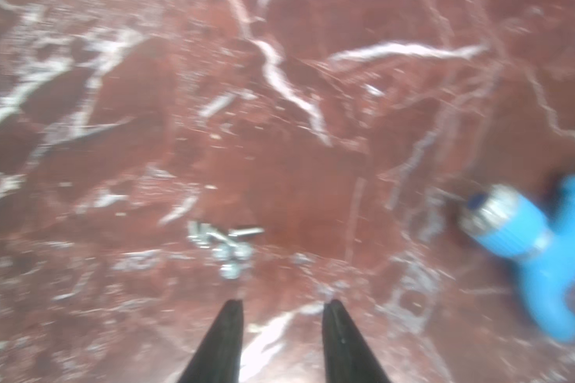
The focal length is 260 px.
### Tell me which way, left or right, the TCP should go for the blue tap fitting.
Right.

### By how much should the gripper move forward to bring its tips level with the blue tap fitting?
~6.5 cm.

